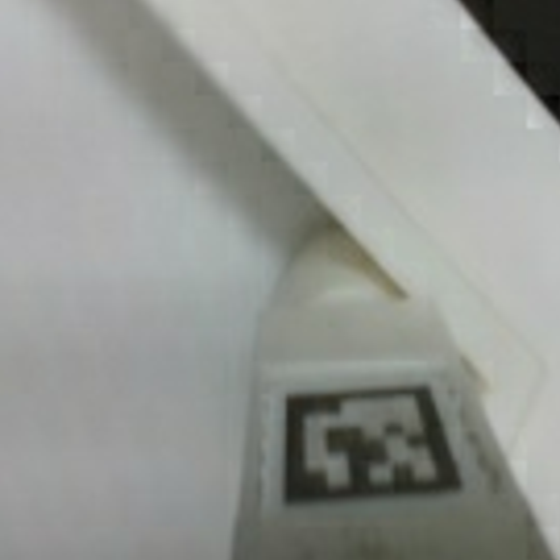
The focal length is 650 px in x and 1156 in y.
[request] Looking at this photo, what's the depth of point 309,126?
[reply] 4.3 in
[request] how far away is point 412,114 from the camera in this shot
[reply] 4.3 in
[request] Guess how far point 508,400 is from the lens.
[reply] 4.5 in
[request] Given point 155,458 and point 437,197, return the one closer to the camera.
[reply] point 437,197
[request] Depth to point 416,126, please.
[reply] 4.3 in
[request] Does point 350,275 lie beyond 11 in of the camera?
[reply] no
